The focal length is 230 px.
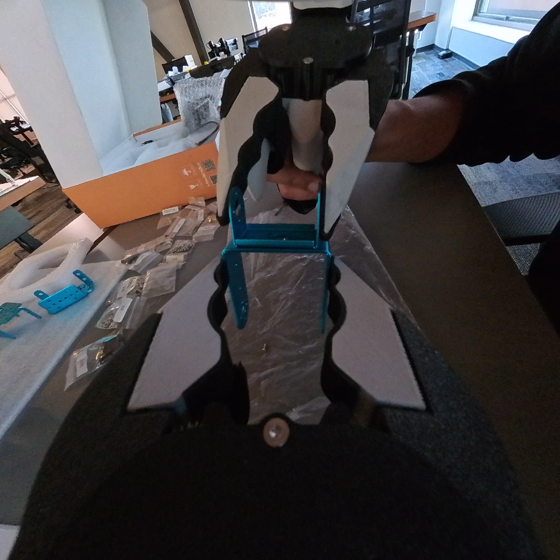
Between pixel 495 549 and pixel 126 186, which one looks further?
pixel 126 186

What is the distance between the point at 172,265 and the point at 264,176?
8.07 inches

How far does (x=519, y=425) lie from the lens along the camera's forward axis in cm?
13.5

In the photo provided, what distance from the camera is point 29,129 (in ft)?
12.906

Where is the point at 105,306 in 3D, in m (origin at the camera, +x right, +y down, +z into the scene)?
(-0.223, 0.034, 0.299)

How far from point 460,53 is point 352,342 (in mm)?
5364

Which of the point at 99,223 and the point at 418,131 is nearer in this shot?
the point at 418,131

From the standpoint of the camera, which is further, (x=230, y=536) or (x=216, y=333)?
(x=216, y=333)

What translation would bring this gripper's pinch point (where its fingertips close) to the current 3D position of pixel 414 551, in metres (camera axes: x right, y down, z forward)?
(0.021, 0.057, -0.115)

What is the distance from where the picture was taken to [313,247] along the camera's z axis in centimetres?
11.5

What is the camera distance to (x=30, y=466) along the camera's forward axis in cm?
18.6

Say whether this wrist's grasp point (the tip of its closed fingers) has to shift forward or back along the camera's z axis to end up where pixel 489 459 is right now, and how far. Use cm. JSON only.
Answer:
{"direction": "back", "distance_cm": 10.2}

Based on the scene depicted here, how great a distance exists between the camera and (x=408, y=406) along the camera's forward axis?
0.061 metres

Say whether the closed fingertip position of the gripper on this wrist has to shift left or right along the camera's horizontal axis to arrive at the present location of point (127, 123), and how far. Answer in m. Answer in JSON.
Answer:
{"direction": "left", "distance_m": 0.388}

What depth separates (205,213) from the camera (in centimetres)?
40.0

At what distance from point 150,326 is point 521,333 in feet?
0.768

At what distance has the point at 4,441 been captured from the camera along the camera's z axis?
206 mm

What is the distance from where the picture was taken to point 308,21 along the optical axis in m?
0.158

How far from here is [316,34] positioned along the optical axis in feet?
0.500

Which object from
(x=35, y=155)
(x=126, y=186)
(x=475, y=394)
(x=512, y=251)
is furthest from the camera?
(x=35, y=155)

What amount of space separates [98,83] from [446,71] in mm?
4505

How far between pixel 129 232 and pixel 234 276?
39.4 cm

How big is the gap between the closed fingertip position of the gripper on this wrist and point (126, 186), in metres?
0.401

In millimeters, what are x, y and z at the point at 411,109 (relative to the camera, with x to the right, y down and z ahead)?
(147, -190, 263)

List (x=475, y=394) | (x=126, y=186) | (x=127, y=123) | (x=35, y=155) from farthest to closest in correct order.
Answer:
(x=35, y=155) > (x=127, y=123) > (x=126, y=186) > (x=475, y=394)

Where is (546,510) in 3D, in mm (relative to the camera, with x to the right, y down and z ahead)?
(128, 111, 113)

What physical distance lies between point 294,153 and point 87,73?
0.536m
